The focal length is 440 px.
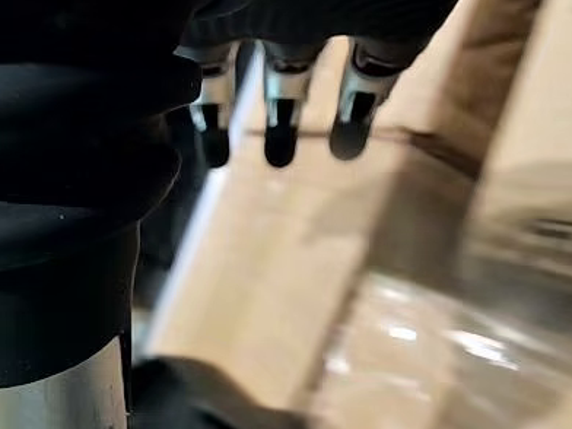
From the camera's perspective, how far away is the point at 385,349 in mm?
149

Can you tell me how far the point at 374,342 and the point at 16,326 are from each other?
4.65 inches

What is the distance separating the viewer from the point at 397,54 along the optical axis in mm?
107

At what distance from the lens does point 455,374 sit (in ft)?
0.437

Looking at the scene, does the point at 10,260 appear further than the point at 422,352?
No

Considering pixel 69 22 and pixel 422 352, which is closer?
pixel 69 22

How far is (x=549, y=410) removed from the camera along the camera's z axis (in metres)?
0.116

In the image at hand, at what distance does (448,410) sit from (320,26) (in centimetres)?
10.7

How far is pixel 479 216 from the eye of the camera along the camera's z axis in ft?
0.462

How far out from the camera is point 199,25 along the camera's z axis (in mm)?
85

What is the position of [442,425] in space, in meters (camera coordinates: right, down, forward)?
(0.042, 0.058, 0.129)

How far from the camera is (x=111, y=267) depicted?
0.219ft

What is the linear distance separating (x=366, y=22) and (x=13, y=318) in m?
0.079

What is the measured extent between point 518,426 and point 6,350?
119 millimetres

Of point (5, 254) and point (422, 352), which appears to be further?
point (422, 352)

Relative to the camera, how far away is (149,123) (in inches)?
2.48

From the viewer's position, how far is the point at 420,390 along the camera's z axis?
0.449 feet

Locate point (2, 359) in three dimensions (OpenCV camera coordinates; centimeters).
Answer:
(-4.2, 2.2, 6.0)

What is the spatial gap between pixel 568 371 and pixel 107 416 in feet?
0.353

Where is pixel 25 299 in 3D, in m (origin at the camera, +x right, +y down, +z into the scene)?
(-0.037, 0.012, 0.058)

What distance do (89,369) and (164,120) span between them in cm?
4.3
